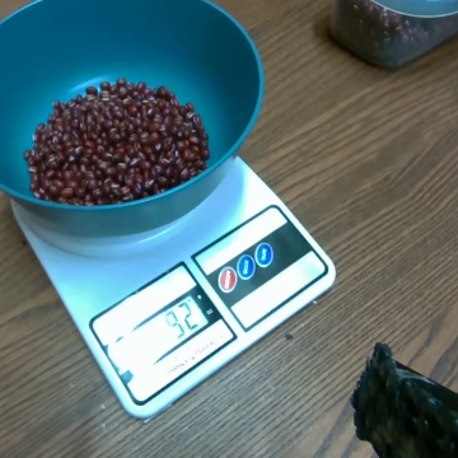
Expressed in the hand's own frame, the displacement to the blue bowl at pixel column 65, row 45 is 70 mm left, 62 mm up and 232 mm forward.
Looking down the gripper's axis, the fingertips are behind the scale at pixel column 178, row 291 by 136 mm.
Relative to the jaws, the side-to-side position of the scale at pixel column 178, row 291 is 5 mm right.
